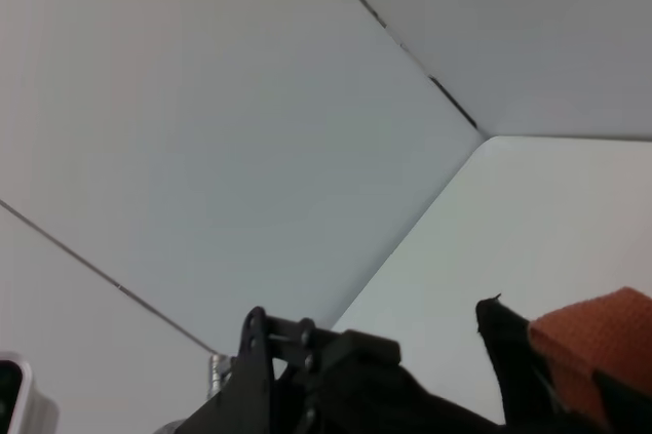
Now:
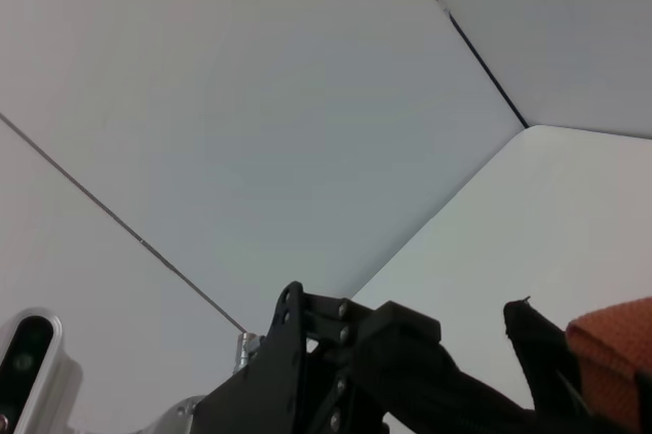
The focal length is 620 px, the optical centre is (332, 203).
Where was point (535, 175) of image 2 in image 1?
[497, 184]
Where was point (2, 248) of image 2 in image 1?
out of view
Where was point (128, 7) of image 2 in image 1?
[85, 59]
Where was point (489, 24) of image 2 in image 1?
[437, 43]
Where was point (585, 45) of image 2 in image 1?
[527, 55]
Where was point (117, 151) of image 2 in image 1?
[86, 199]
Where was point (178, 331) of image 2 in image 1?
[162, 373]
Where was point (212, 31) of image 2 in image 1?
[169, 74]
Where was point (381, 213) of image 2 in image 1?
[354, 235]
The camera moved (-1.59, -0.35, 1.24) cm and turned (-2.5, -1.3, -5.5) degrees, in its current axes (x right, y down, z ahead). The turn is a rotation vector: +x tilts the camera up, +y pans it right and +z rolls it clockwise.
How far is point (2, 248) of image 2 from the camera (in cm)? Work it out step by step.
Same point in image 1: out of view, so can't triangulate
Estimated depth: about 57.6 cm
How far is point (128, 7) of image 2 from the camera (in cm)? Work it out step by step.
Same point in image 1: (85, 59)
Lens distortion: small
With the camera's turn undone = (85, 59) rotated by (2.5, 1.3, 5.5) degrees = (115, 9)
Parallax in x = 115 - 128 = -13 px
Pixels from centre = 115 - 332 = -217 px
Depth = (focal length * move right - pixels from centre * move ahead) / parallax = (620 * (-1.59) - (-217) * 1.24) / (-13) = (-985.8 - (-269.08)) / (-13) = -716.72 / (-13) = 55.1 cm
